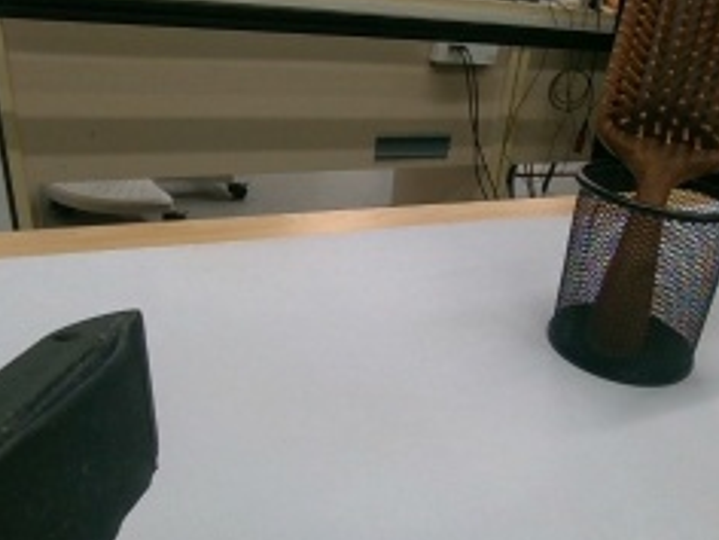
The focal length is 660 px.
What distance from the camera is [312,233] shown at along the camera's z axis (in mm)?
493

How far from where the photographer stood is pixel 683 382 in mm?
346

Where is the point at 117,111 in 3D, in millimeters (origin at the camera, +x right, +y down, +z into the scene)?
(-487, -319, 1376)

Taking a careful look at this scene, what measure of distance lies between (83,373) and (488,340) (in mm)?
314

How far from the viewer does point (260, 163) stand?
1.55 metres

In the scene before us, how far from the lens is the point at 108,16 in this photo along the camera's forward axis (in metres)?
1.01

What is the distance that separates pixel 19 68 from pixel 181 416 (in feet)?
3.97

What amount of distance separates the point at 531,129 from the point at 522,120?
43 millimetres

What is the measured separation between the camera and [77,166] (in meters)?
1.40

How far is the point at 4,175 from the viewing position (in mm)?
1322

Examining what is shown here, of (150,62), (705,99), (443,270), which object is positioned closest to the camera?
(705,99)

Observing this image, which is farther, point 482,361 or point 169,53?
point 169,53

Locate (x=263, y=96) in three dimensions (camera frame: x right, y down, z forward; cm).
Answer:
(-20.7, -37.8, 147.3)

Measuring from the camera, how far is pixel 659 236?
307mm

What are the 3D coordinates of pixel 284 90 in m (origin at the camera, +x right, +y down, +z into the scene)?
(-0.162, -0.395, 1.485)

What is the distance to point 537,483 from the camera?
0.875 feet

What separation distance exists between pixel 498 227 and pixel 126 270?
288mm

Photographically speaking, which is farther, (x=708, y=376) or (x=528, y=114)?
(x=528, y=114)

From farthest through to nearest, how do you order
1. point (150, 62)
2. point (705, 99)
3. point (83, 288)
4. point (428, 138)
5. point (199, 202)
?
point (199, 202) → point (428, 138) → point (150, 62) → point (83, 288) → point (705, 99)

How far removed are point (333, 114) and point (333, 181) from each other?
3.144 feet

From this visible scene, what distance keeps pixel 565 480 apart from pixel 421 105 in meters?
1.44

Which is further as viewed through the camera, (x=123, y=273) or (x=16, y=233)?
(x=16, y=233)

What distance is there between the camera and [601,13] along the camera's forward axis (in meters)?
1.62
